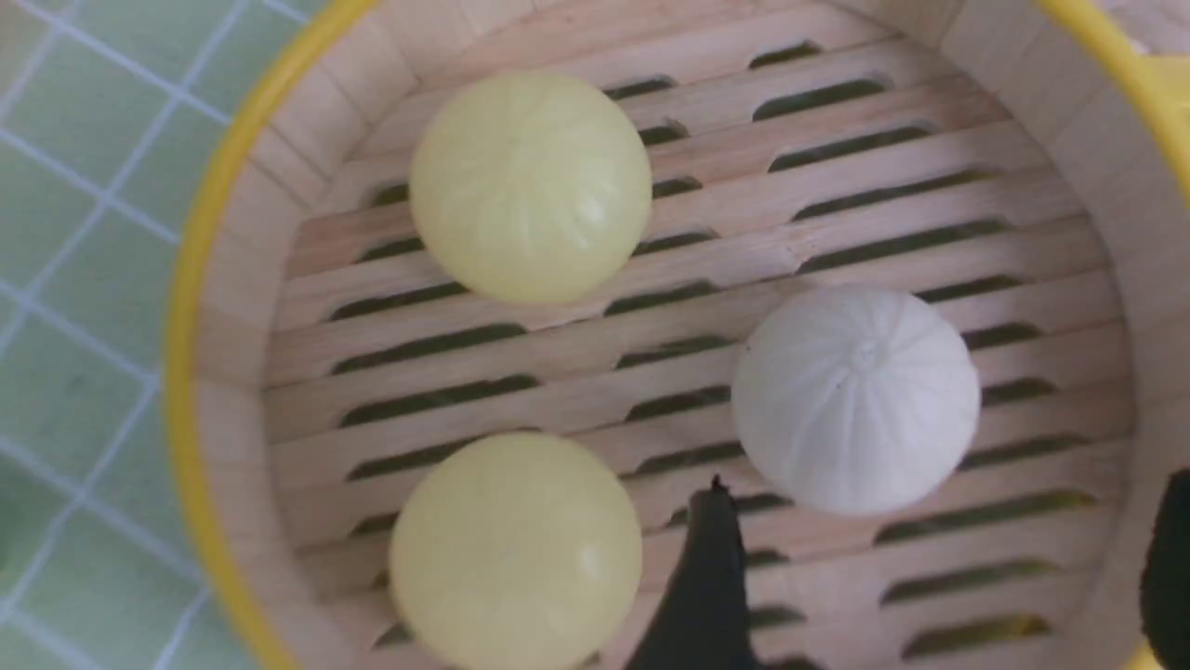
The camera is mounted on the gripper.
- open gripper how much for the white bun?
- 5.0 cm
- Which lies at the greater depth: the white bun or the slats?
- I think the slats.
